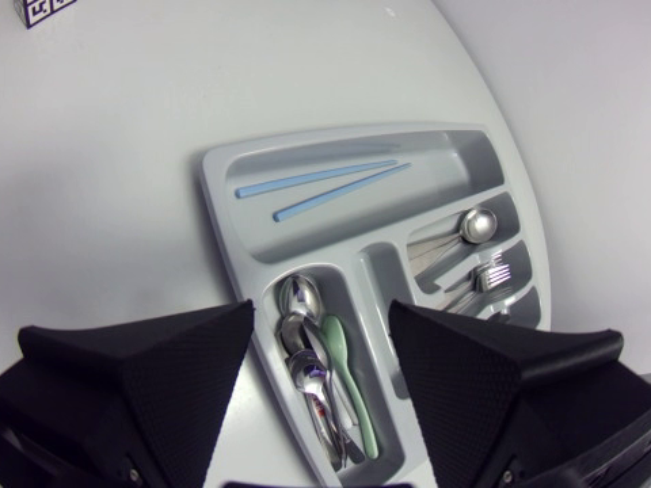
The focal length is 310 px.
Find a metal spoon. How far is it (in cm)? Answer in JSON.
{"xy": [300, 300], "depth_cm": 20.5}
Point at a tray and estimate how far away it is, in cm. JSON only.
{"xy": [342, 241], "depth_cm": 20.8}
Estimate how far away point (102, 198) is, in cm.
16.6
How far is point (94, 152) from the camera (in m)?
0.167
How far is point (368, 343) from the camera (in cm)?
20.0
